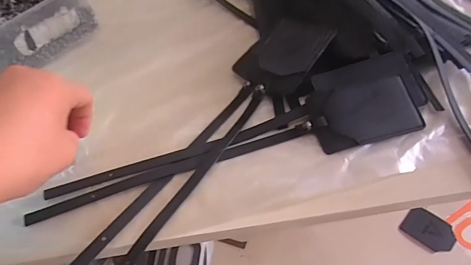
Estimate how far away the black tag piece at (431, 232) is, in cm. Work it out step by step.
Edges: (406, 215), (453, 246)
Physical size ≈ 10.1 cm
Size in pixels = √((453 - 406)² + (246 - 215)²) = 56 px
Focal length ≈ 390 px
Distance from the camera = focal length × physical size / size in pixels = 390 × 10.1 / 56 = 70.3 cm
